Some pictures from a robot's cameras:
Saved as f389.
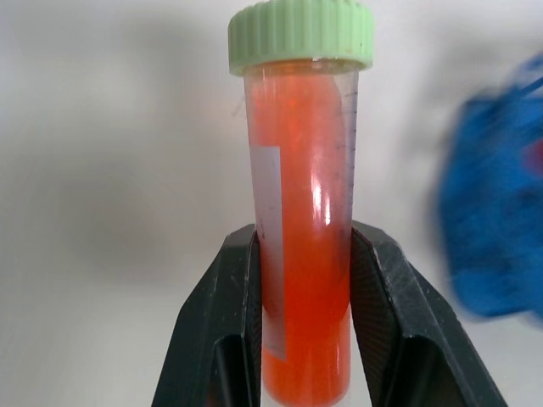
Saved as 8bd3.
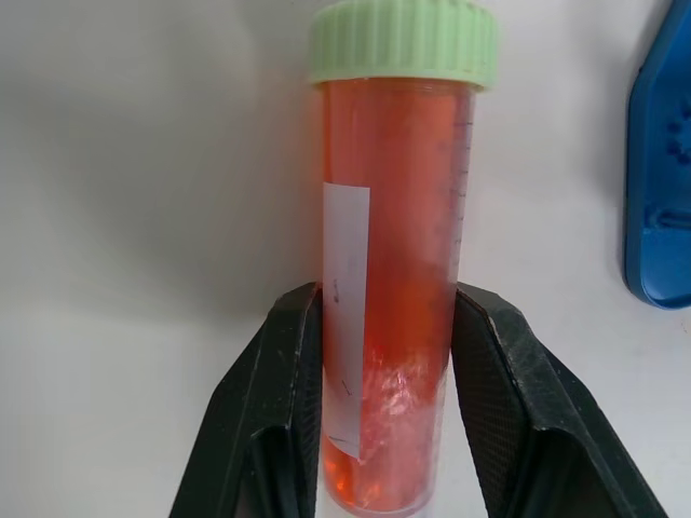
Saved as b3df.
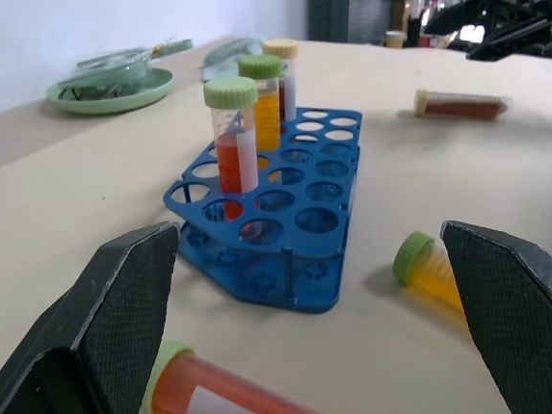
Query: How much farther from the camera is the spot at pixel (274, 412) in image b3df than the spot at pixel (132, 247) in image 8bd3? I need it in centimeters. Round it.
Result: 7 centimetres
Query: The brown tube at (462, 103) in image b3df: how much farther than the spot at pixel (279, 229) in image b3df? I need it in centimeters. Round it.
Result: approximately 24 centimetres
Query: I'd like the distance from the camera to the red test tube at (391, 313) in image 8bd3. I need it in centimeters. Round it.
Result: approximately 8 centimetres
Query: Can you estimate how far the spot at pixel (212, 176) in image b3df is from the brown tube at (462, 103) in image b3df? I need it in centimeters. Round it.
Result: approximately 35 centimetres
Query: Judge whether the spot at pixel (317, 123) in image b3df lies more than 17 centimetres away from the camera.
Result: yes
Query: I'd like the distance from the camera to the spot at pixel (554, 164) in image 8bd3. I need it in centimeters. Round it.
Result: approximately 11 centimetres
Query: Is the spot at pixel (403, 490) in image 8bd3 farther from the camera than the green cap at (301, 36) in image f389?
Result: yes
